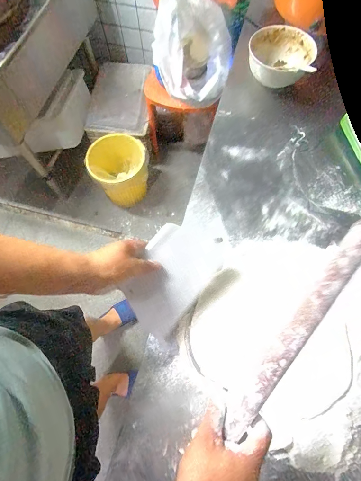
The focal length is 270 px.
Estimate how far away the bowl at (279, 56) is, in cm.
68.2
